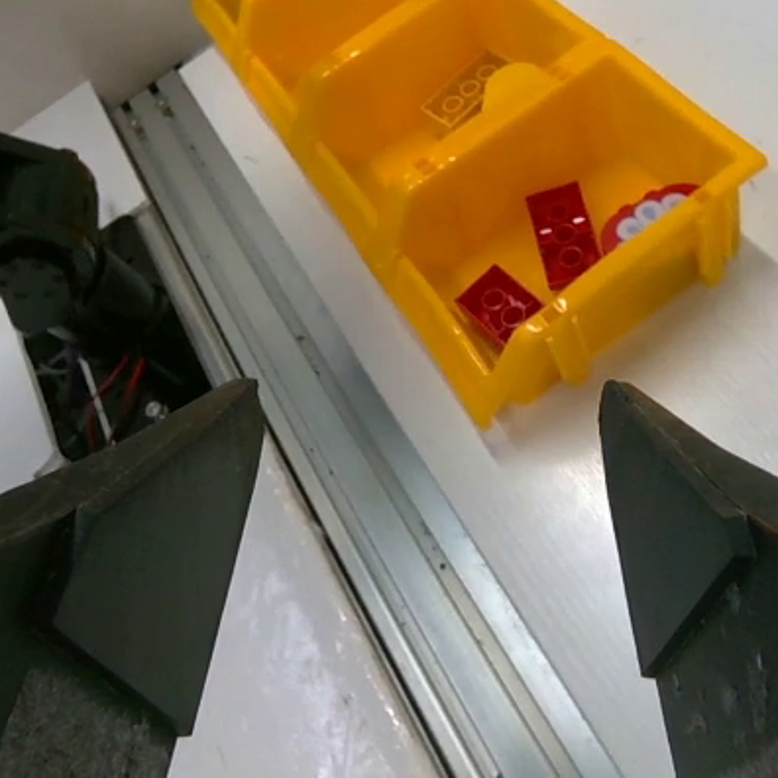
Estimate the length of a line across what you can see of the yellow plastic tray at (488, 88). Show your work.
Real size: about 18.3 cm
Endpoints: (326, 200), (581, 24)
Size in pixels = sqrt((581 - 326)^2 + (200 - 24)^2) = 310 px
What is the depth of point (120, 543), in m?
0.09
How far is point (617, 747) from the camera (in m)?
0.32
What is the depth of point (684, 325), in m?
0.40
